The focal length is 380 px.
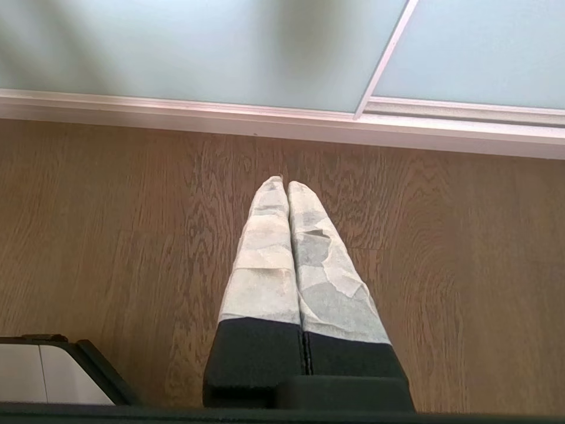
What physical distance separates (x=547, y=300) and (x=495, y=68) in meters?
0.451

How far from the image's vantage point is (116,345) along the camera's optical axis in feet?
2.080

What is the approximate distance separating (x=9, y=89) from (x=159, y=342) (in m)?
0.557

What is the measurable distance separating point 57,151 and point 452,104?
74.9cm

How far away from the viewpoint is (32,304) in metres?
0.638

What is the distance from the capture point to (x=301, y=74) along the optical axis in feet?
2.020

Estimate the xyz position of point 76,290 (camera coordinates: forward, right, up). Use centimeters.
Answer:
(65.3, -37.2, -14.2)

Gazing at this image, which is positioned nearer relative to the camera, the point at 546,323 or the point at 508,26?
the point at 508,26

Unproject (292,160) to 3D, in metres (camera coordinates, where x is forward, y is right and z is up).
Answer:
(0.767, 0.017, 0.103)

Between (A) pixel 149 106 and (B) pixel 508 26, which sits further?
(A) pixel 149 106

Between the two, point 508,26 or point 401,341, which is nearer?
point 508,26

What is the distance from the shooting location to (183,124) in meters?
0.745

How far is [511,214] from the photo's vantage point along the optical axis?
0.789 m

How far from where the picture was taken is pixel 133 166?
2.401 ft

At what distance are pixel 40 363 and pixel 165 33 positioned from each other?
1.496 ft

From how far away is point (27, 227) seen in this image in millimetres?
676

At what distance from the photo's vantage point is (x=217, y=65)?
59.7 centimetres

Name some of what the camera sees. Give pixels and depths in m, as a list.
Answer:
- floor [47,235]: 0.675 m
